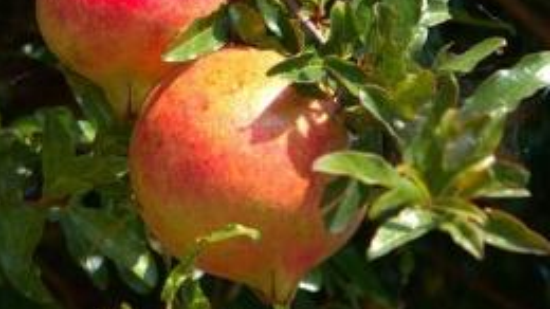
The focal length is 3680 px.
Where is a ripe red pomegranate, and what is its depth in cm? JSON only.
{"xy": [237, 168], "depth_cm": 137.2}
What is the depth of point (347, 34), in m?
1.423
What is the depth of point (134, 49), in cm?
143.6
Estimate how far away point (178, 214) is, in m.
1.387
